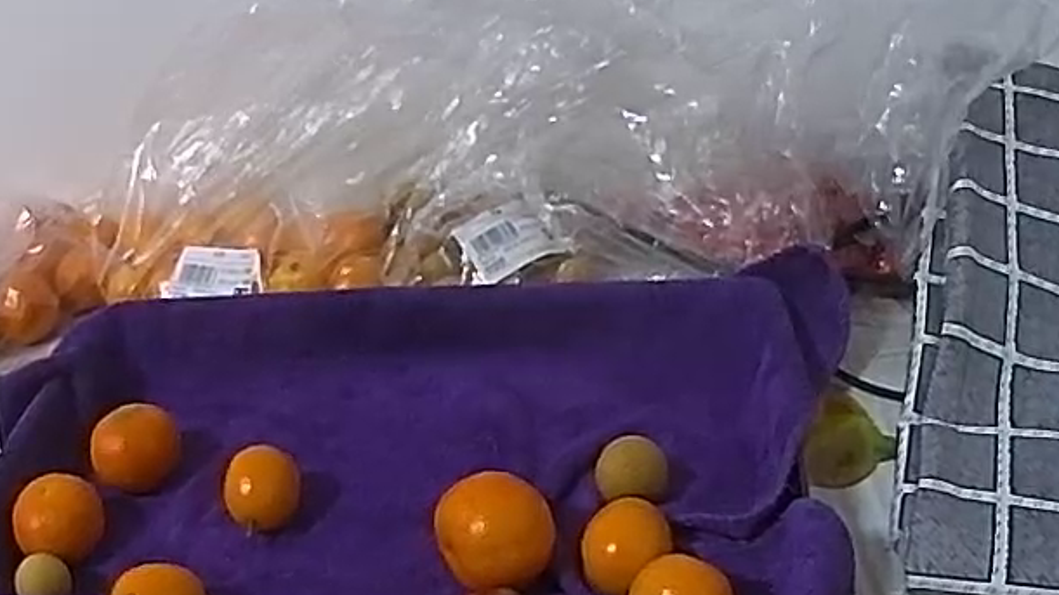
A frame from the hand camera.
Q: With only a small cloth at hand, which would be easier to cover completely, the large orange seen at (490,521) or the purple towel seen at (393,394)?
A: the large orange
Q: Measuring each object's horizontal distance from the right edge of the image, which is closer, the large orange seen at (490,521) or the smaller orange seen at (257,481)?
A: the large orange
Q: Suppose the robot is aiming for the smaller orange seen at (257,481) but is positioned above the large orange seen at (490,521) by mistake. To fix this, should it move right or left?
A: left
